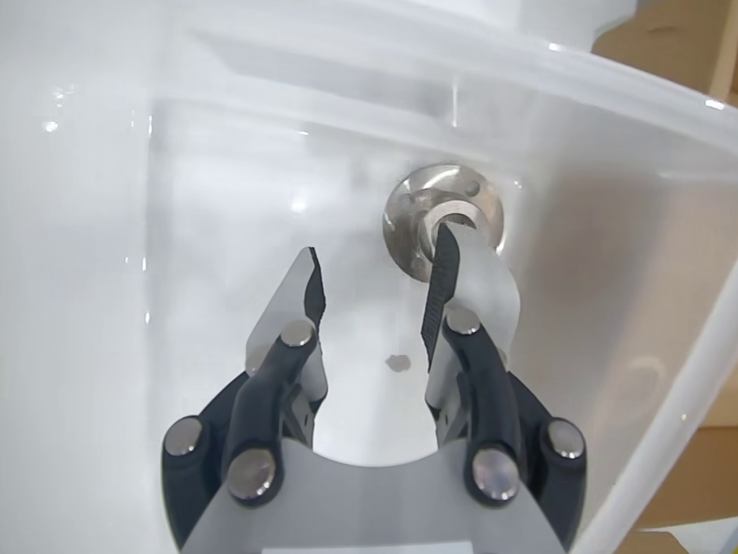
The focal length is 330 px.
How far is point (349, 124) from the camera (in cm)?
15.0
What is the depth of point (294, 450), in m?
0.06
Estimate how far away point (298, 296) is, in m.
0.10
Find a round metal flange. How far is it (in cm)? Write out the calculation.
Pixel: (442, 192)
Edges: (386, 244), (494, 189)
Apparent span = √((494 − 386)² + (244 − 189)²) = 121 px
True span ≈ 5.8 cm
Depth = focal length × true span / apparent span = 330 × 5.8 / 121 = 15.8 cm
